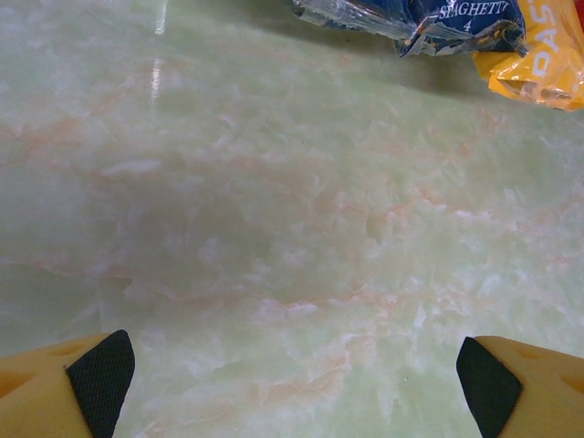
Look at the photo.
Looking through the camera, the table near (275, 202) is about 22 centimetres away.
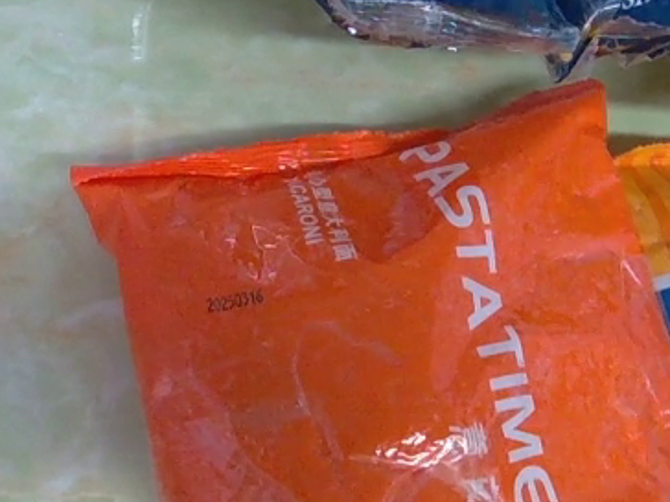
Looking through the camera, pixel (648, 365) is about 23 centimetres away.
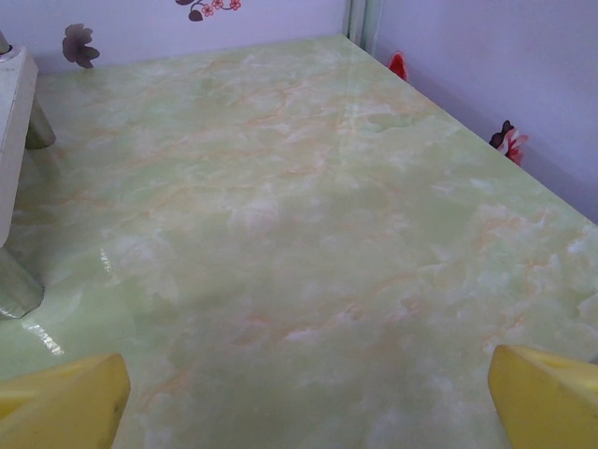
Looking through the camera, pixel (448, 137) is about 30 centimetres away.
